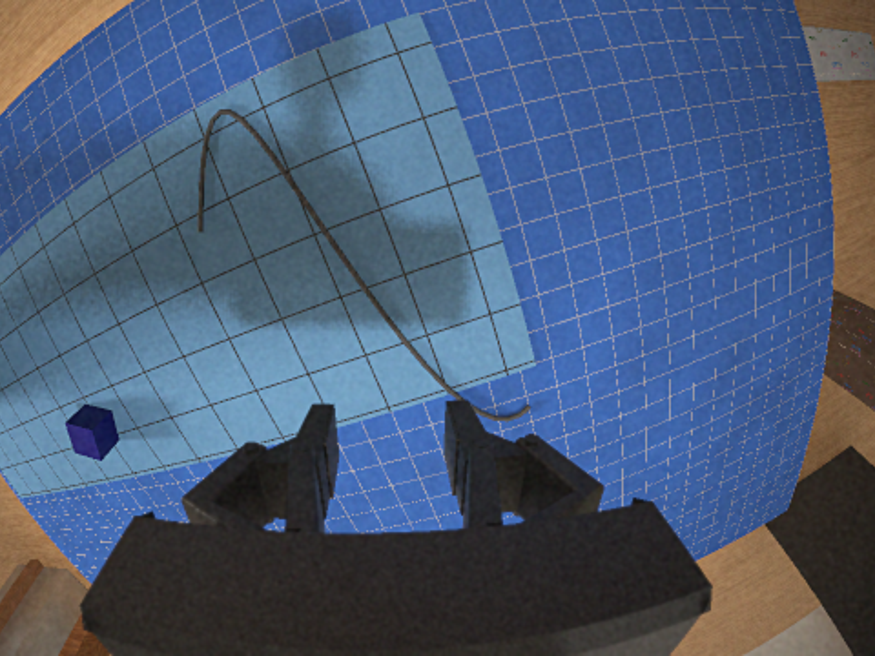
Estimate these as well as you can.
[request] Which is closer to the end-of-arm tool, the point at [159, 381] or the cube @ [92, 432]?
[reply] point at [159, 381]
[request] Teleop question: on the wrist feed, do I drive up or down to aim at the point at [19, 239]?
[reply] up
[request] State the gripper-frame displacement from the fingertips to the point at [370, 2]. In m, please. Roughly is fine. Number only. Count right and up and forward as positive.
[reply] [-0.01, 0.19, 0.10]
